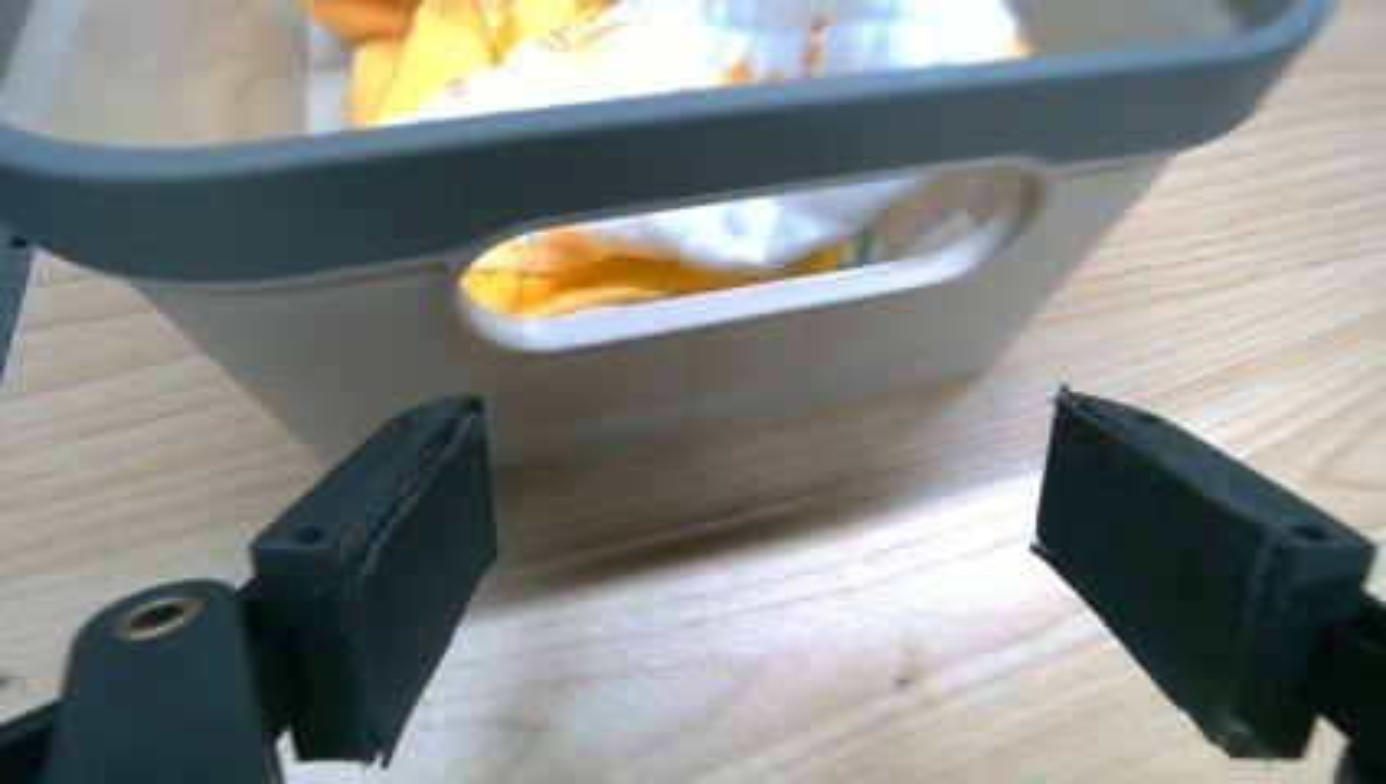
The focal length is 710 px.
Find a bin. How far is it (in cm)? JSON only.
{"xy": [292, 227], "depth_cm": 7.4}
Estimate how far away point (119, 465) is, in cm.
14.7
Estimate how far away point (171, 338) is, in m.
0.165
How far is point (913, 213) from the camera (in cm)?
12.8
